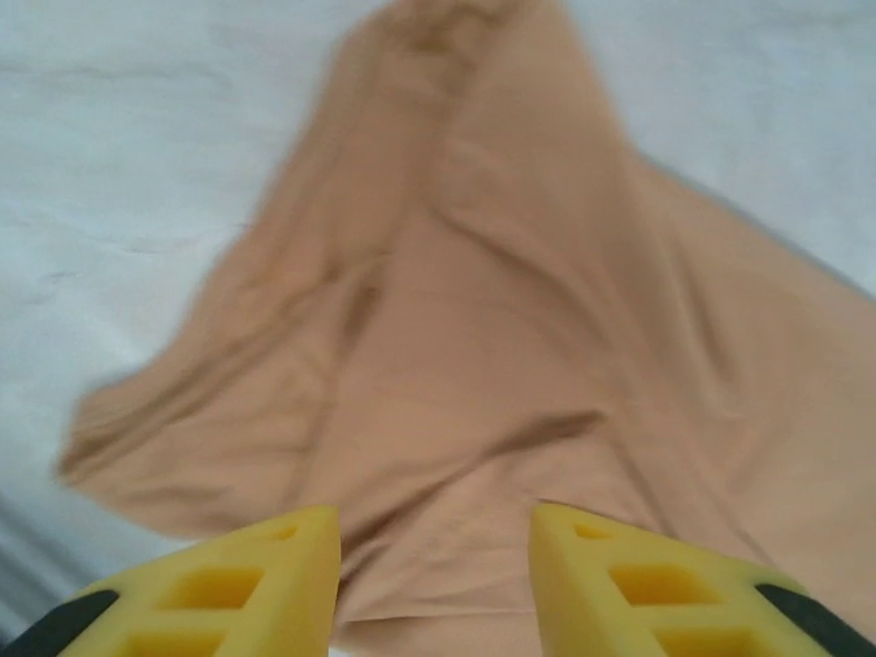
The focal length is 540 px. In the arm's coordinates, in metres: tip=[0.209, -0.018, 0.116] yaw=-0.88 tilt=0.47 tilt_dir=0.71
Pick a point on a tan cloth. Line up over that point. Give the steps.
Tan cloth: at (472, 318)
Where the gripper would land: (435, 432)
Offset right in the picture ≈ 0.015 m
Offset up in the picture ≈ 0.041 m
Picture right, in the arm's axes = (cos(yaw), sin(yaw)) = (cos(-0.88), sin(-0.88)) = (0.637, -0.771)
Picture up, in the arm's axes = (-sin(yaw), cos(yaw)) = (0.771, 0.637)
Move = offset right · picture right + offset up · picture up = 0.015 · (0.637, -0.771) + 0.041 · (0.771, 0.637) = (0.041, 0.015) m
Goal = tip + move = (0.209, -0.018) + (0.041, 0.015) = (0.250, -0.003) m
Distance to move = √(0.041² + 0.015²) = 0.044 m
Lined up before moving (within 0.02 m)? 0.044 ≥ 0.02, so no
